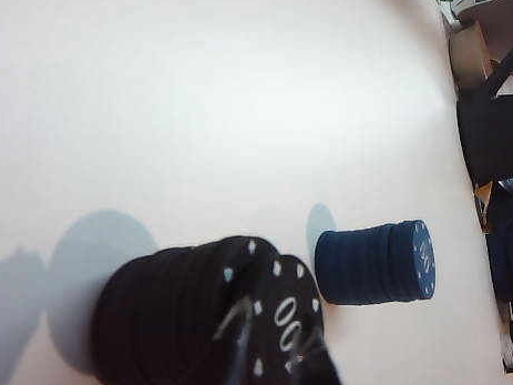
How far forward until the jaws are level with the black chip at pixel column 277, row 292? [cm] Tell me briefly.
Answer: The black chip at pixel column 277, row 292 is 2.5 centimetres ahead.
